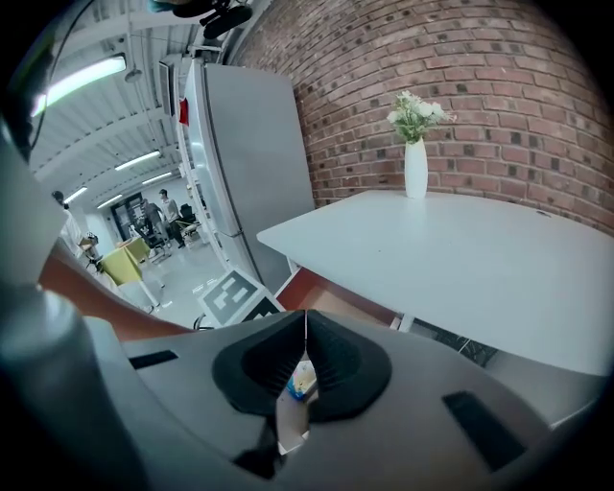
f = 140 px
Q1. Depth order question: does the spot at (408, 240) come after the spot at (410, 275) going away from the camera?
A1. yes

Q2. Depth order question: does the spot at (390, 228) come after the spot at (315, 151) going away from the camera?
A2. no

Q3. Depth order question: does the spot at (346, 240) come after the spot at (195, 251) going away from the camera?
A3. no

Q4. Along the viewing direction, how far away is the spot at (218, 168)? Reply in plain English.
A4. It's about 49.8 cm away.

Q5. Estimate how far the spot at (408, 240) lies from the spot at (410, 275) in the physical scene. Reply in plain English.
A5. Around 8.7 cm, point to point.

